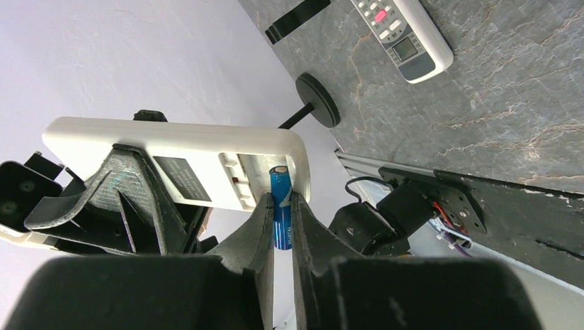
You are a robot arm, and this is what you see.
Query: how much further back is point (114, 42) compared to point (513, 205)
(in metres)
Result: approx. 0.318 m
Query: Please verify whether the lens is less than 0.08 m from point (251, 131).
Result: no
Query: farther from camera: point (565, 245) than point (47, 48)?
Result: no
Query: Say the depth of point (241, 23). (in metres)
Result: approx. 0.658 m
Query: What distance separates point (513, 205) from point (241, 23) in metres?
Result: approx. 0.595 m
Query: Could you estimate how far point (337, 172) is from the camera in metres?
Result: approx. 0.749 m
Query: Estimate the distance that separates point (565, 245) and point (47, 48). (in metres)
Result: approx. 0.843 m
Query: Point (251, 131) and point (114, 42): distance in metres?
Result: approx. 0.641 m
